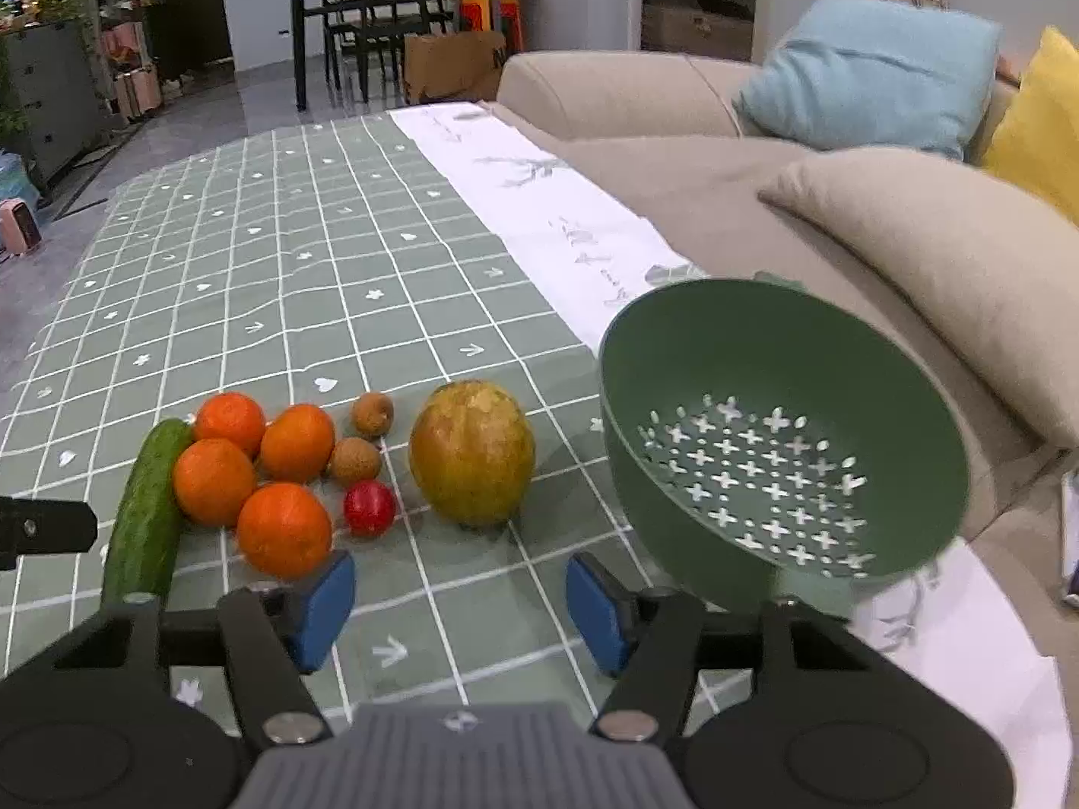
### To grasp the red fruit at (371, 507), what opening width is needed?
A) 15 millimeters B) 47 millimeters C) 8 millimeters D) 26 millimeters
D

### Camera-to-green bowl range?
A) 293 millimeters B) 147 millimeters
A

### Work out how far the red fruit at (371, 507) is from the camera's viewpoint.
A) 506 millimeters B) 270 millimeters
B

